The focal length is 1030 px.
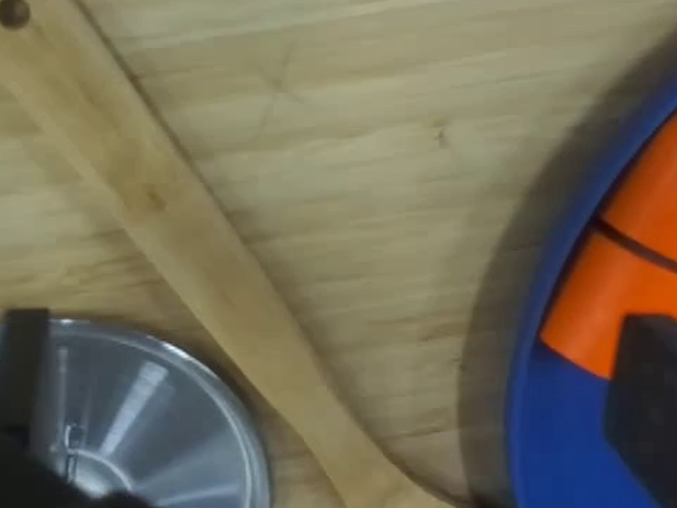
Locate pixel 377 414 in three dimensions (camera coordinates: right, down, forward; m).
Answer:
(0.010, 0.045, 0.301)

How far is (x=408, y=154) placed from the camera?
0.880 ft

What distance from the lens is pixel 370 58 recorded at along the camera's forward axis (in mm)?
255

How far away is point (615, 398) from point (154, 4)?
5.24 inches

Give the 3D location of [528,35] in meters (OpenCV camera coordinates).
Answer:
(0.045, -0.053, 0.263)

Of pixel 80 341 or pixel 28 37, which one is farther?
pixel 80 341

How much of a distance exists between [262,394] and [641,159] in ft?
0.365

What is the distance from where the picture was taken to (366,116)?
0.261 m

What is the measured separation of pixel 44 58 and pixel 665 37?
15.2 cm

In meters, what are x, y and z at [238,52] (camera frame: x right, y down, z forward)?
(-0.024, -0.048, 0.246)

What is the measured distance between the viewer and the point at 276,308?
0.268 meters

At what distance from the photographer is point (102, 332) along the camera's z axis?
0.865 ft

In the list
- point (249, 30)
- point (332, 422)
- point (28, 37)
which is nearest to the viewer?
point (28, 37)

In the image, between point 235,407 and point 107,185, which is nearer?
point 107,185

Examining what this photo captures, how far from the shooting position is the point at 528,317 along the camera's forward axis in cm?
27.8

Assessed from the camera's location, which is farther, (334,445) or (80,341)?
(334,445)

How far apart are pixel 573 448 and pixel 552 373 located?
2.8cm

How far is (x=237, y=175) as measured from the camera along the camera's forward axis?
259 millimetres

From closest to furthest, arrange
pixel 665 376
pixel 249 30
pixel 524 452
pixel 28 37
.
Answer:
pixel 665 376, pixel 28 37, pixel 249 30, pixel 524 452

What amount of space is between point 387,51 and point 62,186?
0.282 ft

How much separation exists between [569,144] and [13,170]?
0.141 meters

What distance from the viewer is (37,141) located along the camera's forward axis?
0.793 ft

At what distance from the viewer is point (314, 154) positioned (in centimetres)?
26.2
